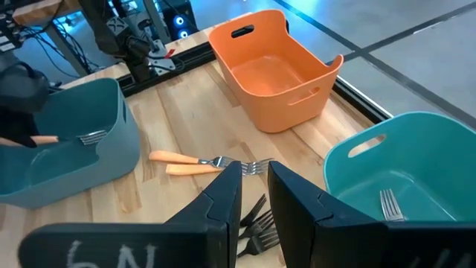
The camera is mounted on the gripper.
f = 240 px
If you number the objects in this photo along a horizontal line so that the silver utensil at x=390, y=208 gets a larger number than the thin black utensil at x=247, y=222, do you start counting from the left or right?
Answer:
left
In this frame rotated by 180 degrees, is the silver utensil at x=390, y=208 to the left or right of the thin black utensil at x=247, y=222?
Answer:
left
